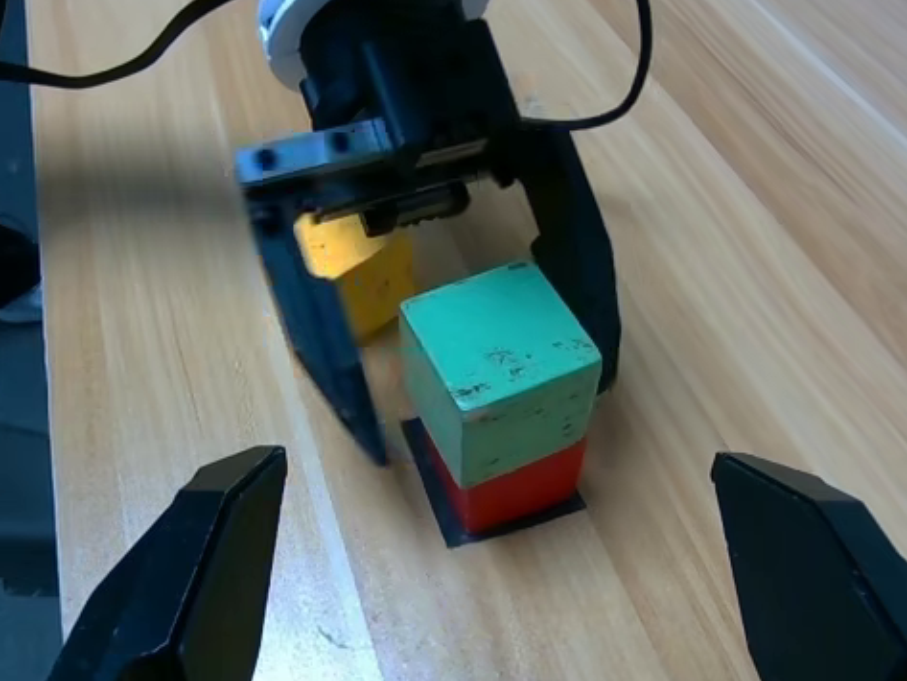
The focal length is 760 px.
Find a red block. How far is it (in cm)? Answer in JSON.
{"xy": [522, 493], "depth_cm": 24.1}
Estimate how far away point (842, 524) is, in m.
0.10
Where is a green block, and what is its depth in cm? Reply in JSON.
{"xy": [507, 365], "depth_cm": 20.1}
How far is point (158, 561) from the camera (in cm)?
9.0
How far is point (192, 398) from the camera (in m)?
0.29
